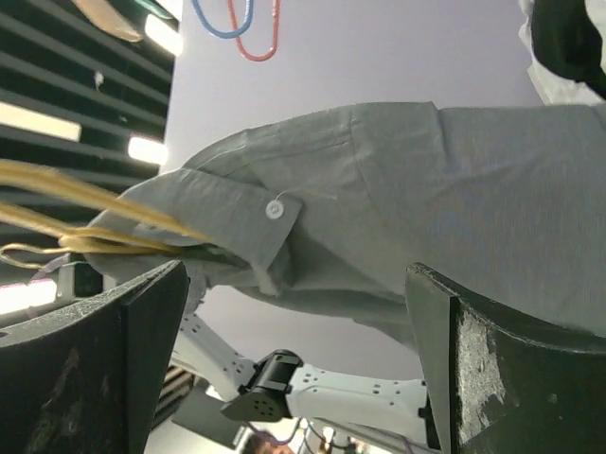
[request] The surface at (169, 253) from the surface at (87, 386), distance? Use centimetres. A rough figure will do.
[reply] 23 cm.
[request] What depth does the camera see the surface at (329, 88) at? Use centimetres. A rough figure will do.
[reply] 78 cm.
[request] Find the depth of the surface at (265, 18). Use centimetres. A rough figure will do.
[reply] 81 cm.
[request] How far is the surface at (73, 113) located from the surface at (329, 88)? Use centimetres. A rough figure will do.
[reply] 195 cm.
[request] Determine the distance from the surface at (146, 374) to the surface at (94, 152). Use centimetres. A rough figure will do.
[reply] 258 cm.
